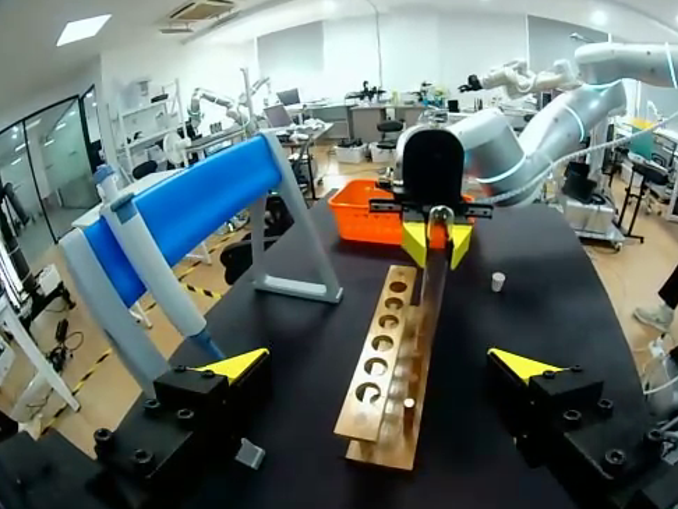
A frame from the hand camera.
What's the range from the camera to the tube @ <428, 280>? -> 9.8 in.
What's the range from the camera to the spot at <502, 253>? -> 20.5 in.
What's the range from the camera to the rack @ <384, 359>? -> 10.5 in.
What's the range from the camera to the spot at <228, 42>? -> 180.5 in.
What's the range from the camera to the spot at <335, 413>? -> 12.1 in.
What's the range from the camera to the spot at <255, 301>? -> 19.6 in.
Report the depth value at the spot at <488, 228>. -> 24.1 in.
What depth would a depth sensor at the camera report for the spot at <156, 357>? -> 7.6 in.
